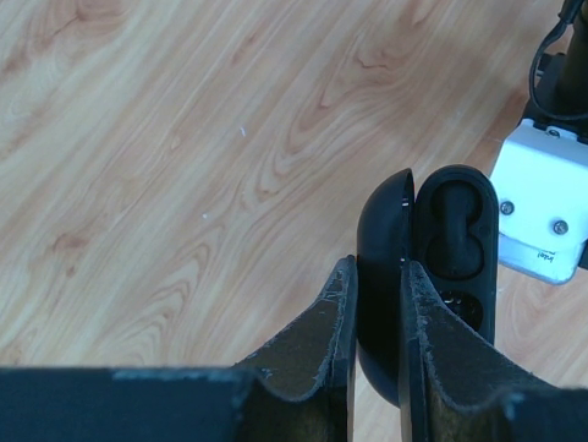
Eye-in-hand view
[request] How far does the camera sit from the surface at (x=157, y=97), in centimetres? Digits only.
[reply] 38.9
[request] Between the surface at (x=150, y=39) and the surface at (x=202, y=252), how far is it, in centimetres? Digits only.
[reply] 15.3
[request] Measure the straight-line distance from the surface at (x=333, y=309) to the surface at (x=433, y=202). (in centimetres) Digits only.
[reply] 5.3
